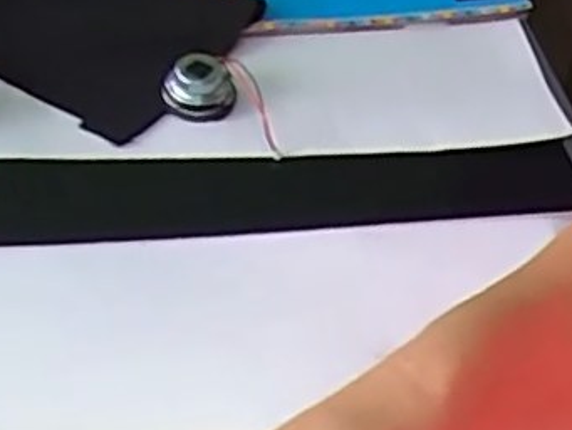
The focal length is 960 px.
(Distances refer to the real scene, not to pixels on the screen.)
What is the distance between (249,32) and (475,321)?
26.9 centimetres

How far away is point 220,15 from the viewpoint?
53.1cm

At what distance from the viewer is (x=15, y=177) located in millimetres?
441

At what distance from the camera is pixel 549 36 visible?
70.2 centimetres

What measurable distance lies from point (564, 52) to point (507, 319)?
0.49 meters

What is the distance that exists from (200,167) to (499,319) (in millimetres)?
203

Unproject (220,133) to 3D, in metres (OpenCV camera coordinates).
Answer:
(-0.031, -0.039, 0.459)

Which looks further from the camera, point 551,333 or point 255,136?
point 255,136

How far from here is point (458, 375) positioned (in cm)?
25.4

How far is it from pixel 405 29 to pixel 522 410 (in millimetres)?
283

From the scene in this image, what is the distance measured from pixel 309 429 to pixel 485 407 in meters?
0.06

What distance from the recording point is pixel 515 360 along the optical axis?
27.3cm

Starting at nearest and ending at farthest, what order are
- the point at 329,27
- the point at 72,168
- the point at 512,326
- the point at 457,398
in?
1. the point at 457,398
2. the point at 512,326
3. the point at 72,168
4. the point at 329,27

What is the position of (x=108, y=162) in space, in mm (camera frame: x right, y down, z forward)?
(-83, -25, 447)

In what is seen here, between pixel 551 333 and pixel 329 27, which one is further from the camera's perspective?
pixel 329 27

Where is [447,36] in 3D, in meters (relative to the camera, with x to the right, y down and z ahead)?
(0.087, -0.096, 0.518)

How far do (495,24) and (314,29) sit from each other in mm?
99

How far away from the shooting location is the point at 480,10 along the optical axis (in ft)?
1.72

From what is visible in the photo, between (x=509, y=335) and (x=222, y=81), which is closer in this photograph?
(x=509, y=335)

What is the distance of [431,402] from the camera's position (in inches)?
9.72

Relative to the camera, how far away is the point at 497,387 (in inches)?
10.45

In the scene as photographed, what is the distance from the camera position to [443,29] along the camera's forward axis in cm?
51.7

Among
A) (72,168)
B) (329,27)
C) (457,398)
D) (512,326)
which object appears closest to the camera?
(457,398)
